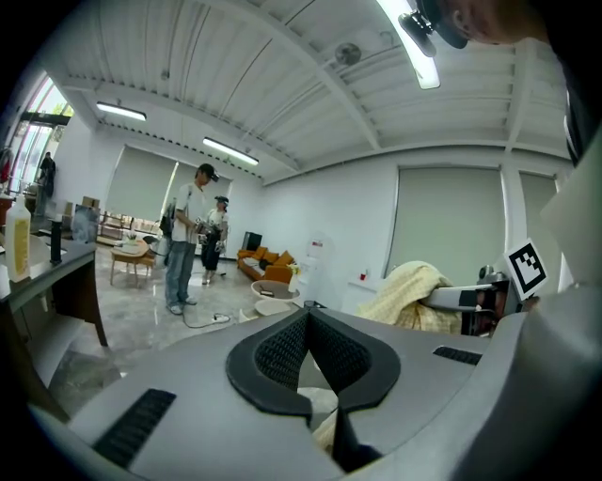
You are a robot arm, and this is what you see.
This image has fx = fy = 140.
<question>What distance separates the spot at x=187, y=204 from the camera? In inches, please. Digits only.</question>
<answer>46.3</answer>
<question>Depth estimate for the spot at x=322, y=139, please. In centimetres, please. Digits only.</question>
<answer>218.3</answer>
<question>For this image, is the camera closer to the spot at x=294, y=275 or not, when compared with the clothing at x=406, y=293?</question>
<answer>No</answer>
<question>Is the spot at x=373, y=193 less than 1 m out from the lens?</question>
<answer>No</answer>
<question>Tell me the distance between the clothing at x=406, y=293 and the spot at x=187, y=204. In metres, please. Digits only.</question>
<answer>1.712</answer>
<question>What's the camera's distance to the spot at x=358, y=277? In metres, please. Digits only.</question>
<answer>1.953</answer>
